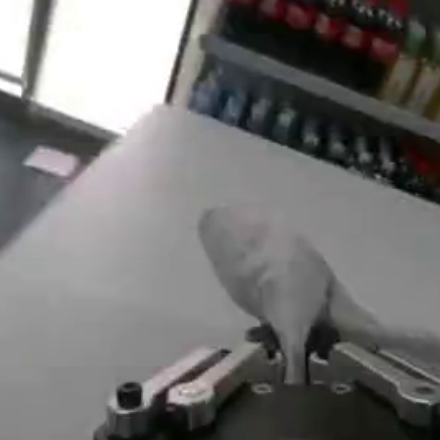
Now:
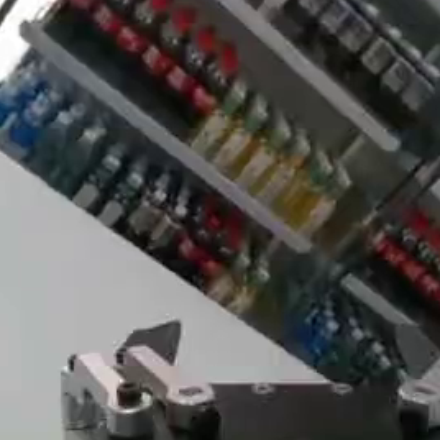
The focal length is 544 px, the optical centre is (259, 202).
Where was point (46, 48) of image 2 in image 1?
[224, 51]
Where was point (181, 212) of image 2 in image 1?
[389, 167]
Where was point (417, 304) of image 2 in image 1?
out of view
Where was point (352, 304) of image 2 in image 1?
out of view
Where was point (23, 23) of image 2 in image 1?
[200, 36]
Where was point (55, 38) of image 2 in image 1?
[229, 39]
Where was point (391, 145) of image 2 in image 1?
out of view
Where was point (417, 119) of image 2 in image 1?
out of view
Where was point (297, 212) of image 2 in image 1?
out of view
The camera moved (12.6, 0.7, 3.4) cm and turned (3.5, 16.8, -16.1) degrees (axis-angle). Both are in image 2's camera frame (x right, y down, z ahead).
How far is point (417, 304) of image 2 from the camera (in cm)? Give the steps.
Match in image 1: out of view, so can't triangulate
Estimated depth: about 160.3 cm
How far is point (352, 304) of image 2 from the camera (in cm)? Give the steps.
Match in image 1: out of view, so can't triangulate
Estimated depth: about 173.1 cm
